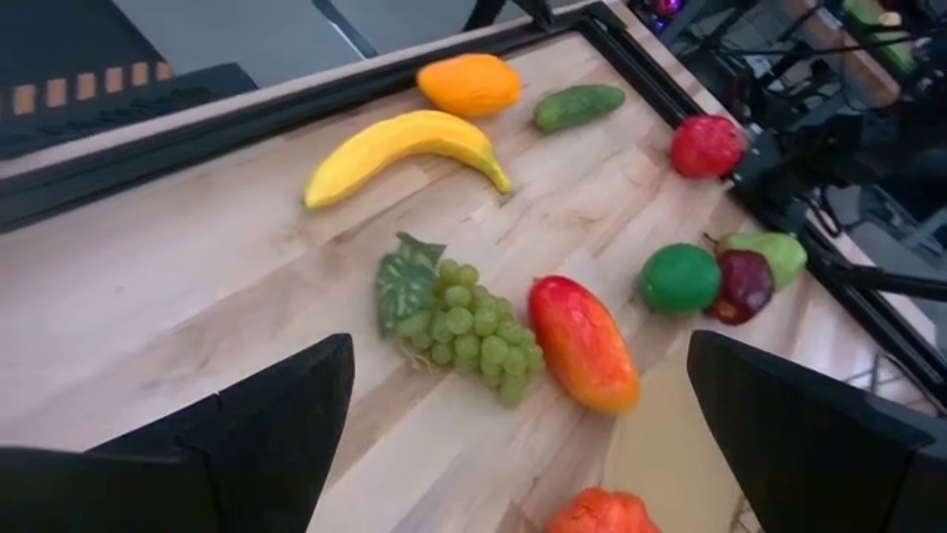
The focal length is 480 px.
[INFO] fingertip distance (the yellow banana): 33.3 centimeters
